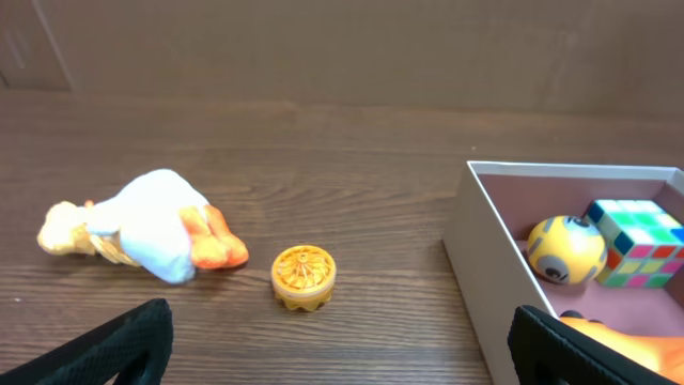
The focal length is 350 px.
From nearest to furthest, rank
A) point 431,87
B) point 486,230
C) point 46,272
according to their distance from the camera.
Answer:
point 486,230 → point 46,272 → point 431,87

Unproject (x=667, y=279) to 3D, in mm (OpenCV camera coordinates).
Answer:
(285, 75, 302)

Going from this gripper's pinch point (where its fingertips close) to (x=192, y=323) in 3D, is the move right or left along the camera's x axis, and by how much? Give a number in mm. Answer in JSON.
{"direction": "left", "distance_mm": 113}

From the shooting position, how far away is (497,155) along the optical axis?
1.601 feet

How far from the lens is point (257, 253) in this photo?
318 mm

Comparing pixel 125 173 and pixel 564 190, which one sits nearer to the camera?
pixel 564 190

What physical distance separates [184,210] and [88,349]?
0.211m

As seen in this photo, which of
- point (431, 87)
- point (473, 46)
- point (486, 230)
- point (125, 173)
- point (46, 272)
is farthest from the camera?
point (431, 87)

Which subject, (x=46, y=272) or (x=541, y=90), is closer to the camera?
(x=46, y=272)

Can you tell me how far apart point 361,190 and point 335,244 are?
9.2 cm

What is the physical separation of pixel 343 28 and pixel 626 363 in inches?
21.64

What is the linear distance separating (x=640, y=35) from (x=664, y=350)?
1.850 ft

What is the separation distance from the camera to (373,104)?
60.7cm

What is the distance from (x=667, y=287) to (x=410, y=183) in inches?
10.06

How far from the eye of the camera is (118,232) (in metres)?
0.258

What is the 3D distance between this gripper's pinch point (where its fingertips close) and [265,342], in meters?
0.181

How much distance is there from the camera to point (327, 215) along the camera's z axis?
1.202 ft

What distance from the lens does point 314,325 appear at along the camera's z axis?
10.40 inches

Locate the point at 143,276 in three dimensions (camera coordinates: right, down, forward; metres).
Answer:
(-0.169, 0.070, 0.292)

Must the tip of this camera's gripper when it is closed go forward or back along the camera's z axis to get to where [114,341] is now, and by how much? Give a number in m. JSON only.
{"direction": "back", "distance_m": 0.024}

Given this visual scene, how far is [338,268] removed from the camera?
310mm

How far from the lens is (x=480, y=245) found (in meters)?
0.260

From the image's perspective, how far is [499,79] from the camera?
58.3cm

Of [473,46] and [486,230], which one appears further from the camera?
[473,46]

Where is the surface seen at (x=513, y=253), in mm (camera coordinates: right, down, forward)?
(104, 37, 212)

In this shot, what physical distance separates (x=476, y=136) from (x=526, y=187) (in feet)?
0.769

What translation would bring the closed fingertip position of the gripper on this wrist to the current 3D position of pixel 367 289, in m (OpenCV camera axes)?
(0.021, 0.047, 0.199)
